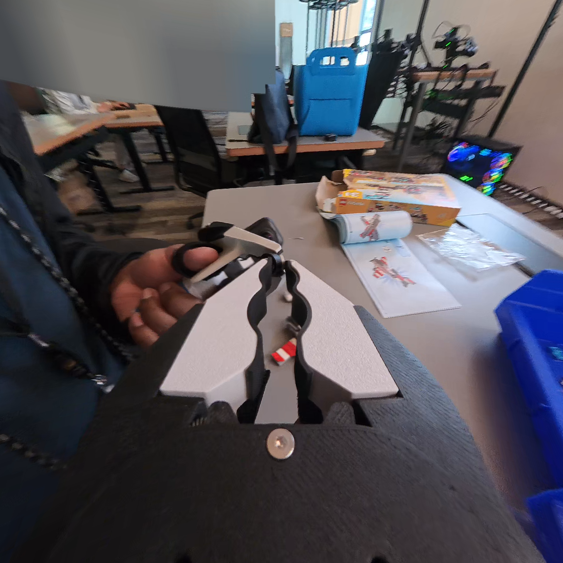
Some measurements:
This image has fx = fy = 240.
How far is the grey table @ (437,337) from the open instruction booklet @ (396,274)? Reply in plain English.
Around 13 cm, point to point.
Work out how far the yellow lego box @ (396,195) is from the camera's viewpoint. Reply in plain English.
Somewhere near 55 cm.
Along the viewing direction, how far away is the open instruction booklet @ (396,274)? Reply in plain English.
Looks like 42 cm.
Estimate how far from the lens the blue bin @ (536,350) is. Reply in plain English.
About 25 cm from the camera.
